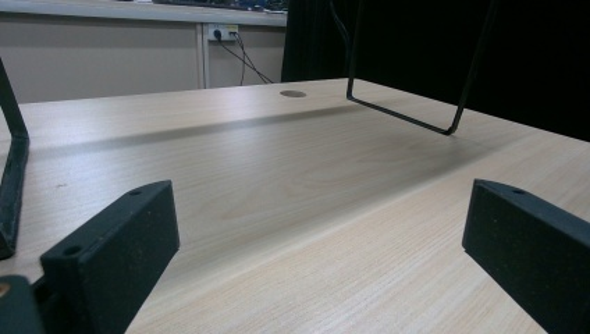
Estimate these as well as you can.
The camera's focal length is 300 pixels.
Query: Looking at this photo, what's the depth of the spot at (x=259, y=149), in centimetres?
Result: ~34 centimetres
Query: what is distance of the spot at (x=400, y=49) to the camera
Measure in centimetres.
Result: ~117 centimetres
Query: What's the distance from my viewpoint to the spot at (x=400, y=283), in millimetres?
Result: ~181 millimetres
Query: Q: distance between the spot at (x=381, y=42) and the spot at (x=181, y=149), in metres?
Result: ~1.14 metres
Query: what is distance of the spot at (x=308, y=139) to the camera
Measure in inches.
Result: ~15 inches
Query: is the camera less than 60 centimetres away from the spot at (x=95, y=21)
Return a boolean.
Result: false
